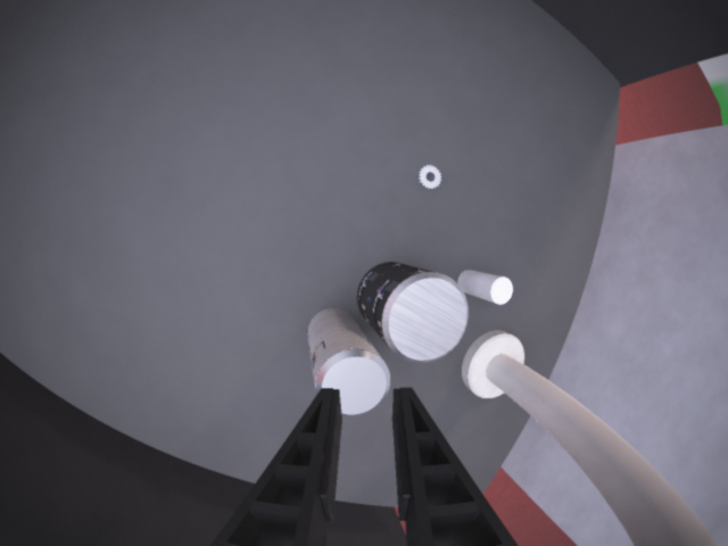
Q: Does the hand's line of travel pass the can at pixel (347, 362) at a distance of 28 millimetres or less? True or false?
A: False.
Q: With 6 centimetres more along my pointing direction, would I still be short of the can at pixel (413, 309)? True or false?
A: True.
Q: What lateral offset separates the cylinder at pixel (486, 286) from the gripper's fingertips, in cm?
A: Right 11.9 centimetres.
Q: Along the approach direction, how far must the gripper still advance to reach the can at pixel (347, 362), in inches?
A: 3.8 inches.
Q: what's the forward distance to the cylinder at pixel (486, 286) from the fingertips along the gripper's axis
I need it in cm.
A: 20.8 centimetres.
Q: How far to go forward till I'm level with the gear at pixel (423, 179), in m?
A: 0.274 metres.
